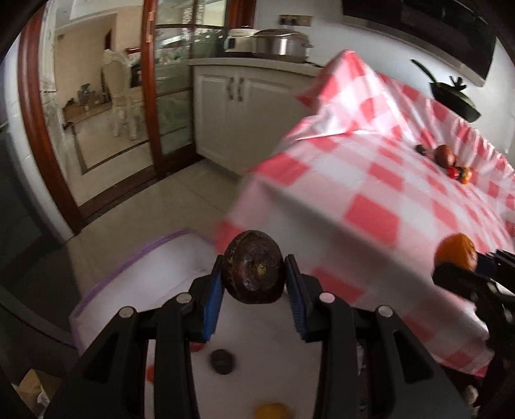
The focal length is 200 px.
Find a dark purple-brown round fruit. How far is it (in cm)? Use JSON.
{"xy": [254, 267], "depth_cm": 10.2}
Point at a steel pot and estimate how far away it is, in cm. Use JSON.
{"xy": [280, 45], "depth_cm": 72.8}
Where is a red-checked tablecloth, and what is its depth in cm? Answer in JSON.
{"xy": [386, 193], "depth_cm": 19.4}
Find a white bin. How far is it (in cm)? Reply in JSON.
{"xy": [154, 280], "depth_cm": 27.2}
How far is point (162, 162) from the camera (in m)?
1.30
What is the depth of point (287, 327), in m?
0.25
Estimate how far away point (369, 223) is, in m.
0.15
